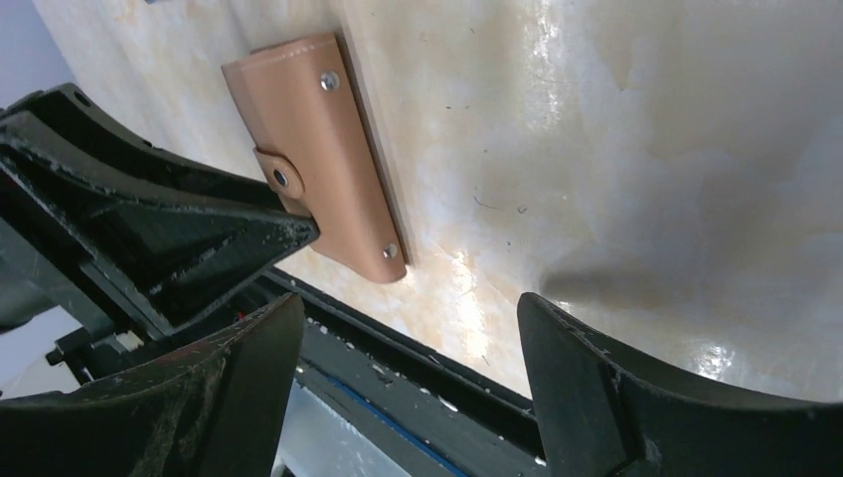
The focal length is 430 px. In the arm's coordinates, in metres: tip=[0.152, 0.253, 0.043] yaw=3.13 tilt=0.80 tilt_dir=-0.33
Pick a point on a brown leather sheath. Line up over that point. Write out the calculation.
Brown leather sheath: at (288, 81)
Going straight down, the gripper lands at: (470, 258)
Error right in the image: about -0.073 m
Error up in the image: about 0.057 m
Image right, in the arm's axes = (cos(yaw), sin(yaw)) = (cos(3.13), sin(3.13)) = (-1.000, 0.012)
Image up, in the arm's axes = (-sin(yaw), cos(yaw)) = (-0.012, -1.000)
Move = error right * image right + error up * image up = -0.073 * (-1.000, 0.012) + 0.057 * (-0.012, -1.000) = (0.072, -0.058) m
New position = tip + move = (0.152, 0.253) + (0.072, -0.058) = (0.224, 0.195) m
Distance to move = sqrt(0.072^2 + (-0.058)^2) = 0.092 m
Lined up already (within 0.02 m)? 0.092 >= 0.02, so no
